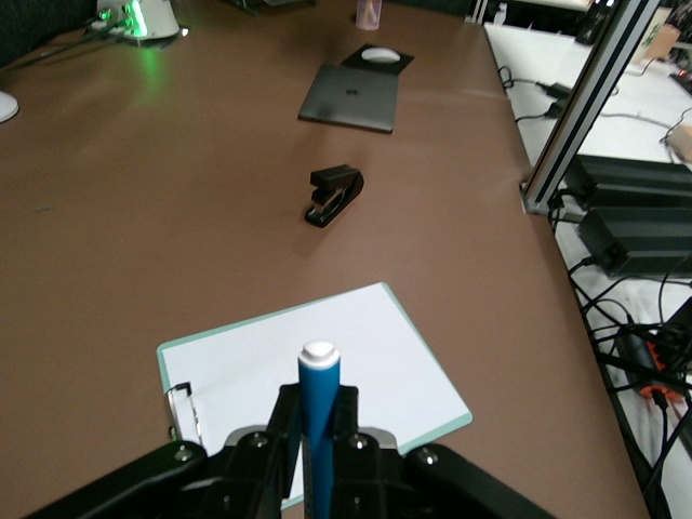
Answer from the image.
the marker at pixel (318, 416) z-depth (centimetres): 14.8
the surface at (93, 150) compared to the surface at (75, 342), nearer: surface at (75, 342)
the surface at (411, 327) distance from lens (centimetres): 55.1
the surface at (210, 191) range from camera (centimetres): 70.4
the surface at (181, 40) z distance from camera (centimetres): 115.7
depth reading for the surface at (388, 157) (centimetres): 84.3
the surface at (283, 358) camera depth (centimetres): 49.7
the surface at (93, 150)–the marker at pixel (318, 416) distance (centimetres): 79.1
